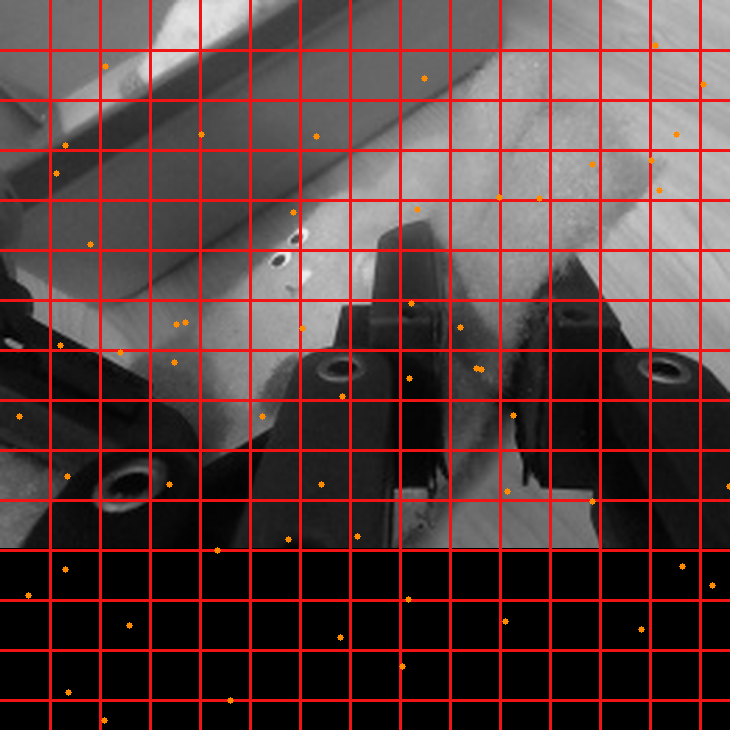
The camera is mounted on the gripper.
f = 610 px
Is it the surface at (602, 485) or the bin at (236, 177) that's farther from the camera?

the bin at (236, 177)

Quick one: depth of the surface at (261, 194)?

0.278m

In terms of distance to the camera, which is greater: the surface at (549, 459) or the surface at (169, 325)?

the surface at (169, 325)

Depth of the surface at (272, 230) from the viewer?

0.281m

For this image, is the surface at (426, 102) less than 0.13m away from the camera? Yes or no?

no

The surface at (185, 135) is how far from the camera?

0.233m

